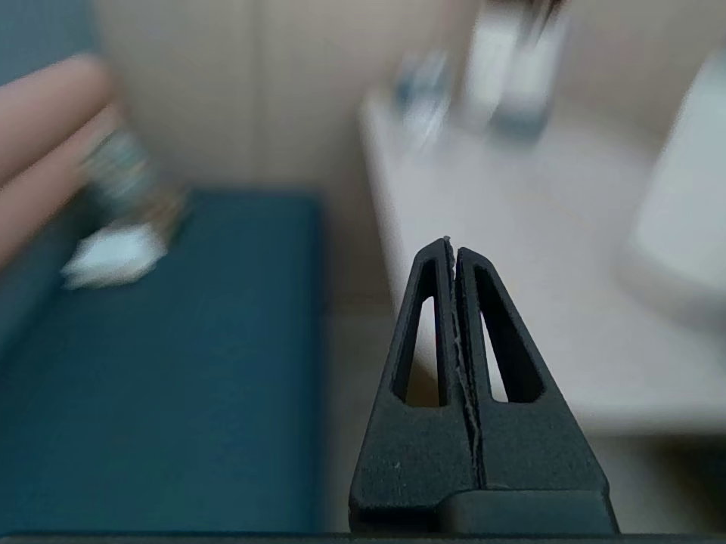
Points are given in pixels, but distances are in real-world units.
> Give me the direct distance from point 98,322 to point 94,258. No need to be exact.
The distance is about 0.17 m.
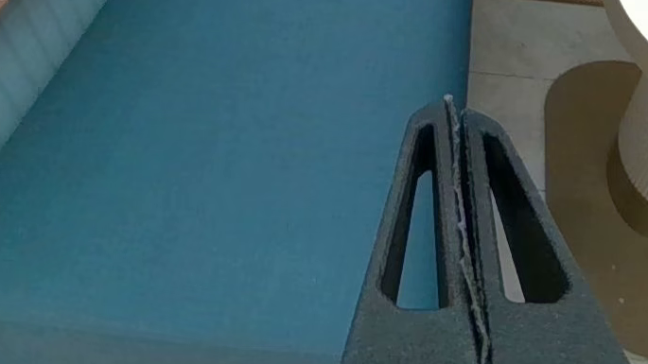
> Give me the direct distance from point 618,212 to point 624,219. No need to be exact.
The distance is about 0.02 m.
